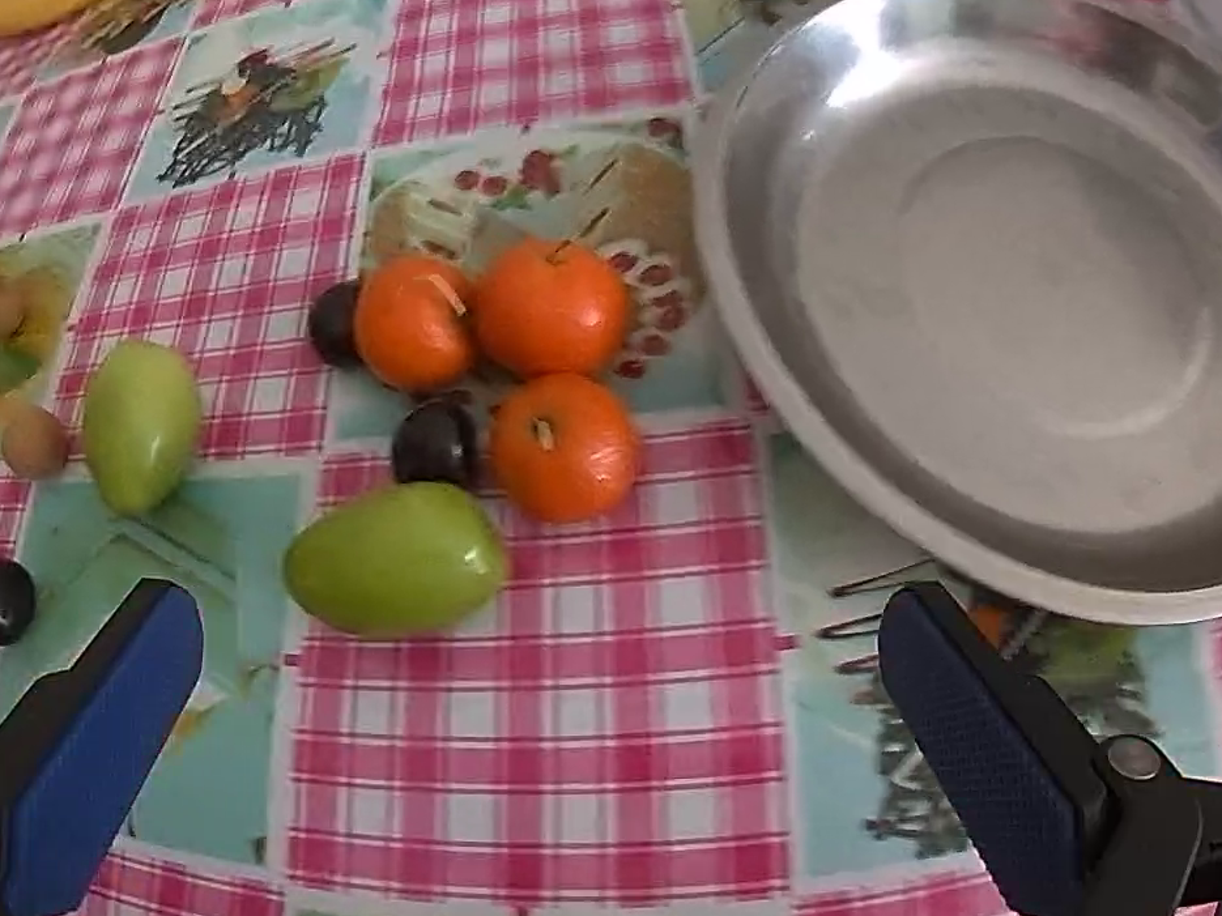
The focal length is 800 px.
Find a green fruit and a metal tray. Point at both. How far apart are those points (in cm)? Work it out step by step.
Green fruit: at (404, 558), depth ≈ 17.3 cm
Metal tray: at (1043, 281), depth ≈ 20.6 cm
Offset in the image plane ≈ 19.4 cm
Depth offset = 20.6 - 17.3 = 3.3 cm
Straight-line distance = sqrt(offset in the image plane^2 + depth offset^2) = sqrt(19.4^2 + 3.3^2) = 19.7 cm
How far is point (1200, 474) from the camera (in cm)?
16.4
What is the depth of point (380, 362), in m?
0.211
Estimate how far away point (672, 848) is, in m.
0.153
